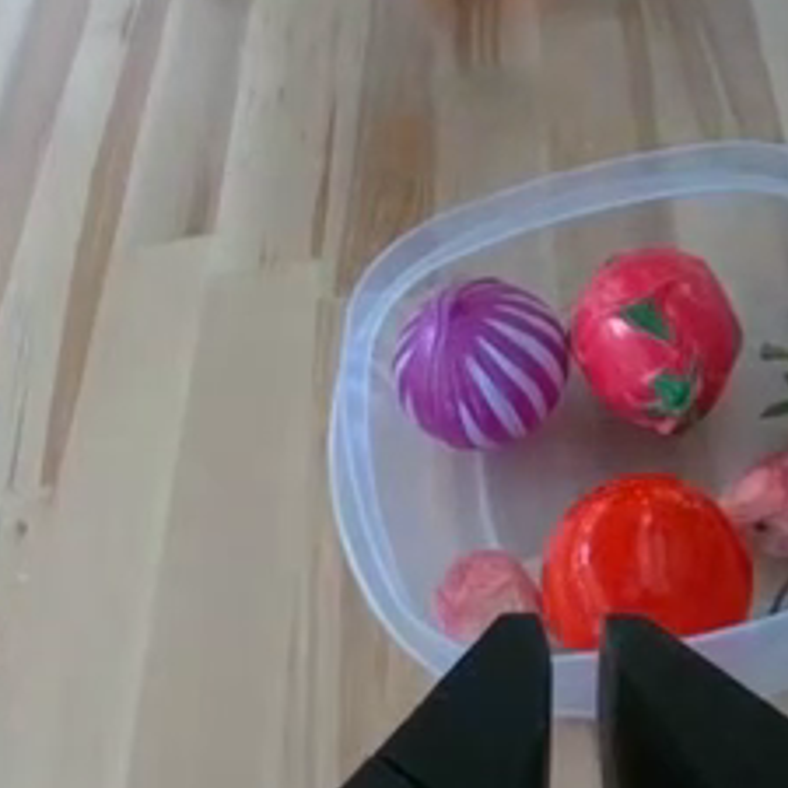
The real-world width of the produce seen at (485,337) is close to 51 mm.
From the lens, the red tomato seen at (646,555) is about 288 mm away.
A string stretched from the red tomato seen at (646,555) to the produce seen at (485,337) would measure 78 mm.
